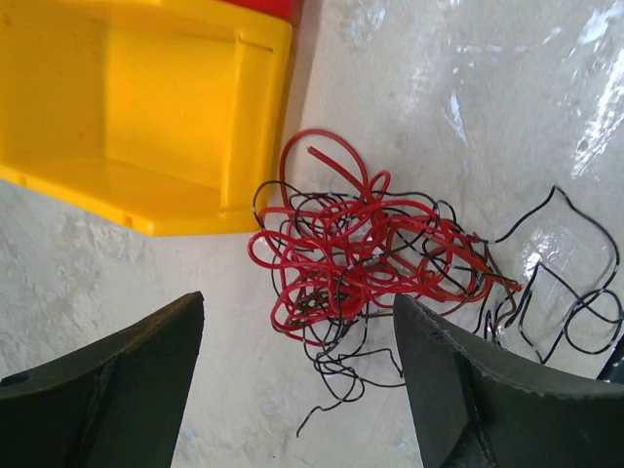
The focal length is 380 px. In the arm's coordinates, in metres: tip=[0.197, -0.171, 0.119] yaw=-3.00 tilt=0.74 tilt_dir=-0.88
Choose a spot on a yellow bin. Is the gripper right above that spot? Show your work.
Yellow bin: pixel (141, 104)
Going straight down, the gripper lands at: (340, 266)
Error right in the picture ≈ -0.179 m
Error up in the picture ≈ 0.087 m
Picture right, in the arm's axes = (cos(yaw), sin(yaw)) = (cos(-3.00), sin(-3.00)) = (-0.990, -0.141)
Picture up, in the arm's axes = (-sin(yaw), cos(yaw)) = (0.141, -0.990)
Move = error right × picture right + error up × picture up = -0.179 × (-0.990, -0.141) + 0.087 × (0.141, -0.990) = (0.189, -0.061) m
New position = tip + move = (0.197, -0.171) + (0.189, -0.061) = (0.386, -0.232) m
Length of the move = √(0.189² + (-0.061)²) = 0.199 m
Lined up (within 0.02 m)? 0.199 ≥ 0.02, so no
